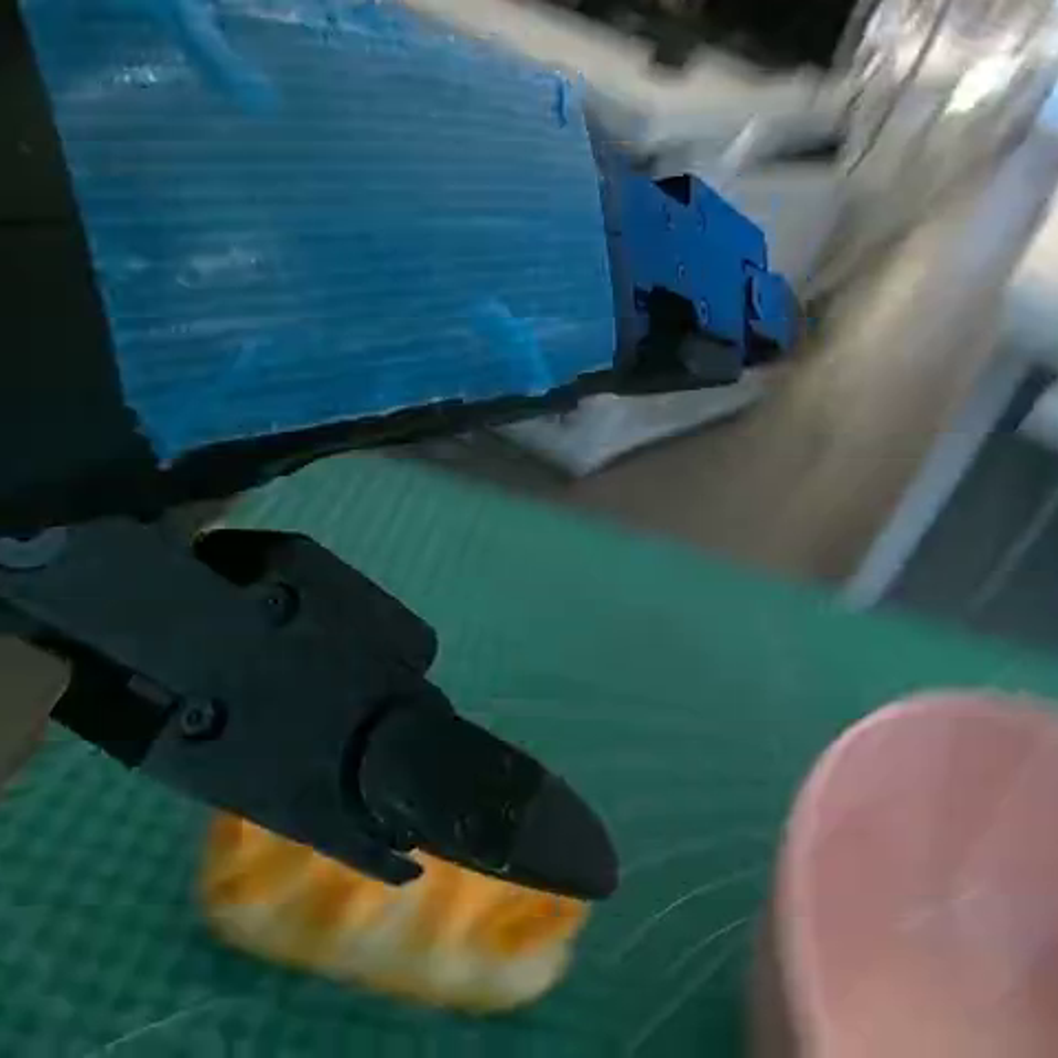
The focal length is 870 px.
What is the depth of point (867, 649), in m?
0.459
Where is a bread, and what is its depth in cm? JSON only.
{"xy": [369, 929], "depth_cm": 24.1}
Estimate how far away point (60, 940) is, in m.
0.235
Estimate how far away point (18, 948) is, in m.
0.231
